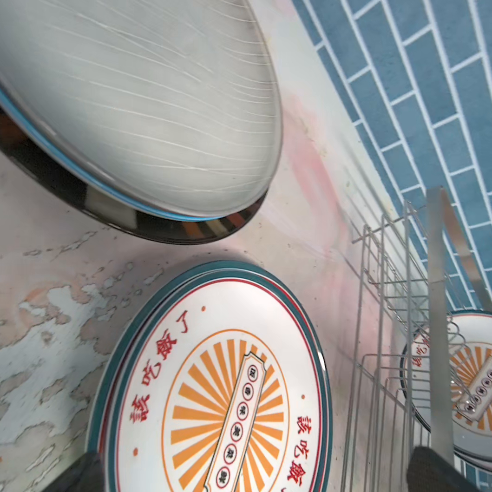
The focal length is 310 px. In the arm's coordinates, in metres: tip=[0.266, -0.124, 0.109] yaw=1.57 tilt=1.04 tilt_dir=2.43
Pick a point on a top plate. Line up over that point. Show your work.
Top plate: pixel (126, 67)
Going straight down, the gripper lands at: (123, 431)
Gap right in the picture ≈ -0.021 m
Gap up in the picture ≈ 0.172 m
Picture right, in the arm's axes = (cos(yaw), sin(yaw)) = (cos(1.57), sin(1.57)) = (0.001, 1.000)
Picture up, in the arm's axes = (-sin(yaw), cos(yaw)) = (-1.000, 0.001)
Move = gap right * picture right + gap up * picture up = -0.021 * (0.001, 1.000) + 0.172 * (-1.000, 0.001) = (-0.172, -0.021) m
New position = tip + move = (0.266, -0.124) + (-0.172, -0.021) = (0.094, -0.145) m
Distance to move = sqrt((-0.172)^2 + (-0.021)^2) = 0.173 m
Lined up before the move (within 0.02 m)? 0.173 >= 0.02, so no
